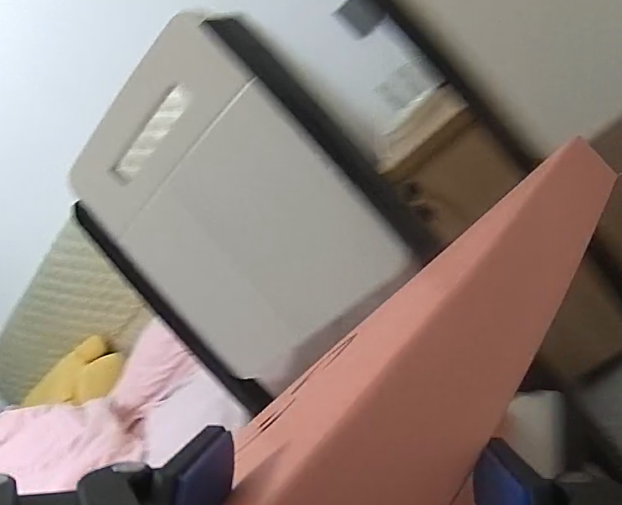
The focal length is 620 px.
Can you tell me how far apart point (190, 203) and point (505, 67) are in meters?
0.35

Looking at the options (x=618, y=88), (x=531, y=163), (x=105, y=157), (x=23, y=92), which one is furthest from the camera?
(x=23, y=92)

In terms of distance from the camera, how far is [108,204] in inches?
27.44

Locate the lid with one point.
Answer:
[428, 394]

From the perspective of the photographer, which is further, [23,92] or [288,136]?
[23,92]

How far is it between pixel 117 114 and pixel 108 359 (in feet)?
4.18

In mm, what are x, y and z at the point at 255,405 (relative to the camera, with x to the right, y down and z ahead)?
(-67, 183, 733)

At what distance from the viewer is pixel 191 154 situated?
24.42 inches

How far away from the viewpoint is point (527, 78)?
44.9cm

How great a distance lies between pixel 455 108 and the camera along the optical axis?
0.96 metres

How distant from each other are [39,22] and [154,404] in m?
1.09

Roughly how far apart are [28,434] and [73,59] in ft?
3.18

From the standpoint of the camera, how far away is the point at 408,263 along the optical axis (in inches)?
22.50

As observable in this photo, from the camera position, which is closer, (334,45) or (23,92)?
(334,45)

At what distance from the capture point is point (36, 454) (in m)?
1.16

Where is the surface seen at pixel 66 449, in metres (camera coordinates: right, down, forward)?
(-0.483, 0.374, 1.112)

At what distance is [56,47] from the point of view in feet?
5.12

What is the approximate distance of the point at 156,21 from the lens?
4.727 feet
